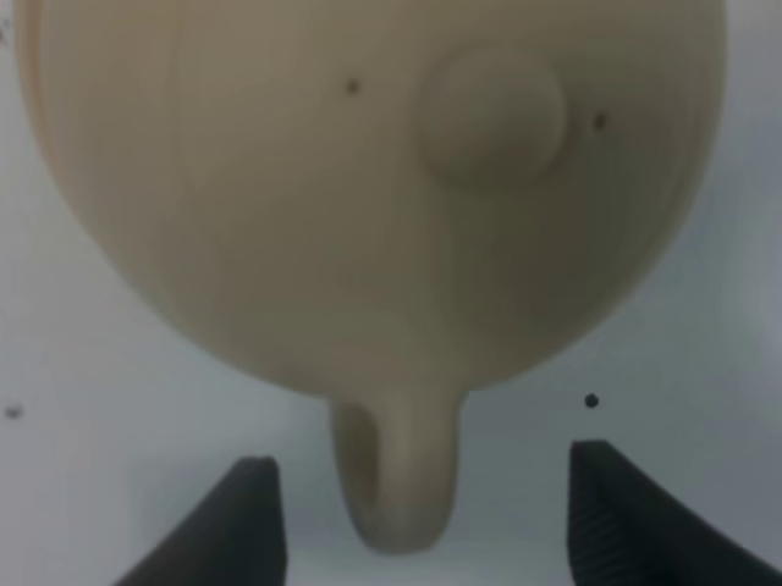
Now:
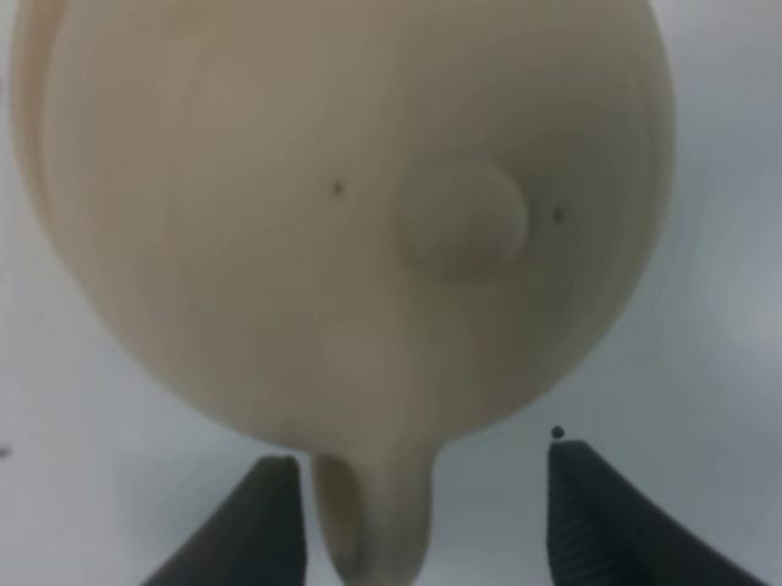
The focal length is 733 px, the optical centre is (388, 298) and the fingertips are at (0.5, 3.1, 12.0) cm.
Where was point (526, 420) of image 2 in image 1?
[554, 392]
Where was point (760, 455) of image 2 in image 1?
out of view
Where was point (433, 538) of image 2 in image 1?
[457, 500]
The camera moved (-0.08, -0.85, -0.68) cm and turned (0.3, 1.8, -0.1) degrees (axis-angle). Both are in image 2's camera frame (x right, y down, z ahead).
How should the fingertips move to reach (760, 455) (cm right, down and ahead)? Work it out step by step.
Match in image 1: out of view, so can't triangulate
Depth ≈ 20.4 cm
Right of the camera ≈ 10.2 cm
Down from the camera ≈ 4.3 cm
Offset = (right, down, depth) − fingertips = (10.2, 4.3, 20.4) − (0.5, 3.1, 12.0) = (9.7, 1.2, 8.4) cm
Would closing now pinch that exact spot? no
